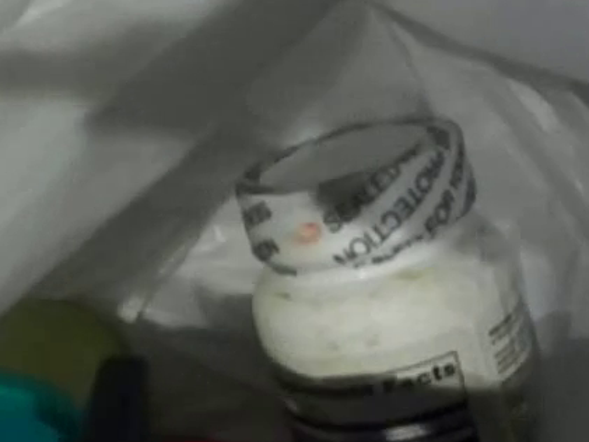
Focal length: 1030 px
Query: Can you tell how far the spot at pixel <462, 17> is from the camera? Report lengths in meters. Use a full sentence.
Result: Relative to the camera, the spot at pixel <462, 17> sits at a depth of 0.176m.
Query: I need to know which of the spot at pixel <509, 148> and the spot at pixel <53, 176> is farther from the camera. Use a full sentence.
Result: Of the spot at pixel <509, 148> and the spot at pixel <53, 176>, the one with the larger depth is the spot at pixel <509, 148>.
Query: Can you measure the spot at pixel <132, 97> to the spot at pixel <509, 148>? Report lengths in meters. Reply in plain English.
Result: Straight-line distance, the spot at pixel <132, 97> to the spot at pixel <509, 148>: 0.082m.
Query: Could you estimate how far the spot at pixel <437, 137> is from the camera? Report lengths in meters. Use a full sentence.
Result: From where the picture was taken, the spot at pixel <437, 137> is about 0.173m away.
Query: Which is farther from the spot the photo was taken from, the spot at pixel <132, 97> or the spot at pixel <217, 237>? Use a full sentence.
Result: In this photo, of the spot at pixel <132, 97> and the spot at pixel <217, 237>, the more distant one is the spot at pixel <217, 237>.
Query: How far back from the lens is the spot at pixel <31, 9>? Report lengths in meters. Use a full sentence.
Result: In camera coordinates, the spot at pixel <31, 9> has a depth of 0.140m.
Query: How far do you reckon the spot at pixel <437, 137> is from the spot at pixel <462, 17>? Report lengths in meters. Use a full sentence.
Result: The Euclidean distance from the spot at pixel <437, 137> to the spot at pixel <462, 17> measures 0.021m.
